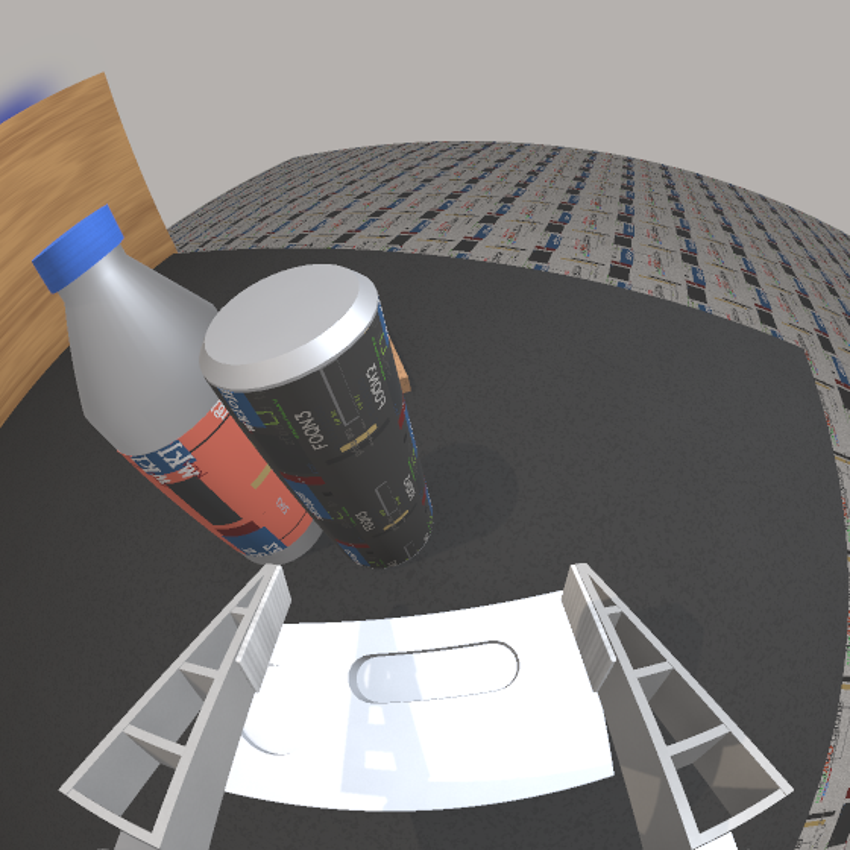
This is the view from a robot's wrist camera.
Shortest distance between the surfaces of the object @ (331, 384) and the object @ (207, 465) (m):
0.006 meters
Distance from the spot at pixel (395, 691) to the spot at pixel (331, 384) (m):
0.133 meters
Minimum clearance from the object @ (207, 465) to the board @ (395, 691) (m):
0.036 meters
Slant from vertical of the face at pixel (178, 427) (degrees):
0°
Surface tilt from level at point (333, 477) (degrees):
90°
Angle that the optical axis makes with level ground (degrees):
51°
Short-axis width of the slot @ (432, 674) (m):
0.022 meters
